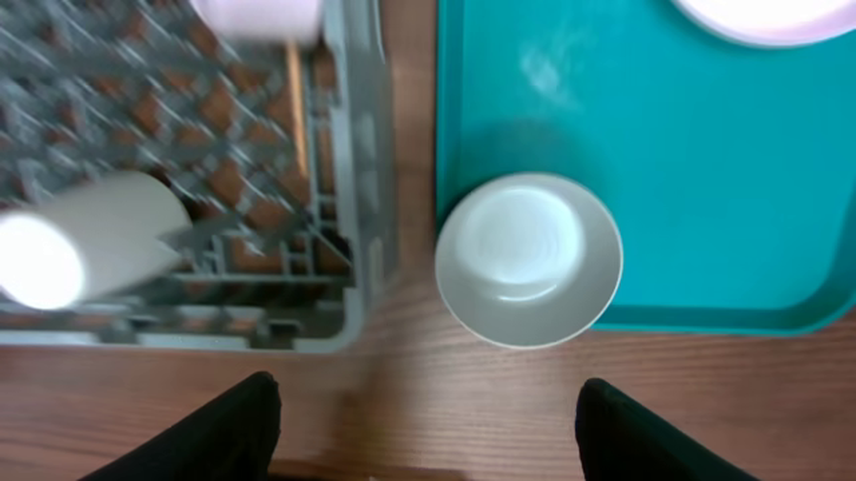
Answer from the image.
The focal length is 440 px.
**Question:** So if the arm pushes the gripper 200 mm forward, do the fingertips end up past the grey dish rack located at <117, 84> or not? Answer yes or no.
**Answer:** No.

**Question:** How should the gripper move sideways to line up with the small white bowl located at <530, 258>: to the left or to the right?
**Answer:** right

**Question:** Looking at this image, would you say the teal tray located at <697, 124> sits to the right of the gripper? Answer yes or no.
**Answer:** Yes.

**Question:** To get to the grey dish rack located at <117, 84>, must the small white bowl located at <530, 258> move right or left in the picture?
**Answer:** left

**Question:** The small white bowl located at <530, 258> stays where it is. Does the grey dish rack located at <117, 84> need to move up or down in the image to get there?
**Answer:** down

